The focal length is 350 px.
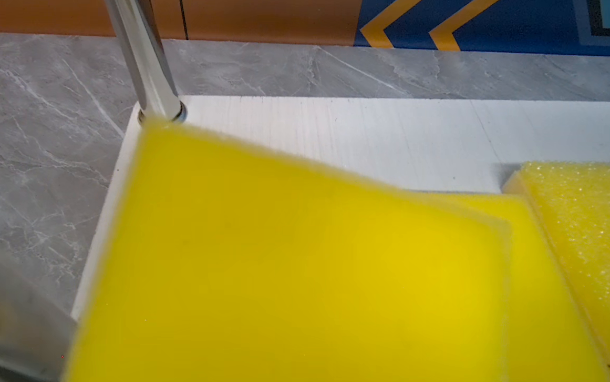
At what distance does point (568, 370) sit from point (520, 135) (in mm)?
159

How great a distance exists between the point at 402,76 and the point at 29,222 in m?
0.368

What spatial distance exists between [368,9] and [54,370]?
44.3cm

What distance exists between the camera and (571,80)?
0.424m

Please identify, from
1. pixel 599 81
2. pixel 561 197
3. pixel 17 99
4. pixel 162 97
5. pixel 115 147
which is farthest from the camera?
pixel 599 81

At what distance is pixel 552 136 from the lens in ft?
0.829

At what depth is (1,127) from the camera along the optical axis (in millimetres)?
303

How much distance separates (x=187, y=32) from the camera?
43.8 centimetres

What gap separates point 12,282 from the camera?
71 millimetres

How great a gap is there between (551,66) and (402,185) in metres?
0.339

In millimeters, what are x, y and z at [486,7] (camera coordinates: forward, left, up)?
(444, -204, 191)

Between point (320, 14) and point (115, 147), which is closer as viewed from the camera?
point (115, 147)

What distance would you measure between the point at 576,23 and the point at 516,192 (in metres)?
0.376

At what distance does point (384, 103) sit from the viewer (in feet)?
0.846

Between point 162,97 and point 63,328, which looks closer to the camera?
point 63,328

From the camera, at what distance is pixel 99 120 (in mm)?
319

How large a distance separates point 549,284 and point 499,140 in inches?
4.60

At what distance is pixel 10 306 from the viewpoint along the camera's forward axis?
2.74 inches

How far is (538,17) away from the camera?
1.496ft

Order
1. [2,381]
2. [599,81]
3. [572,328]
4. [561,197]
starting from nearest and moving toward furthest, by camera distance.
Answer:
[2,381]
[572,328]
[561,197]
[599,81]

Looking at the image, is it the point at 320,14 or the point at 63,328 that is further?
the point at 320,14

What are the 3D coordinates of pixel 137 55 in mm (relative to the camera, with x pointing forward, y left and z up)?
(193, 91, 67)

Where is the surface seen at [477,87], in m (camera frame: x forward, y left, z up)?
(0.402, -0.179, 0.099)
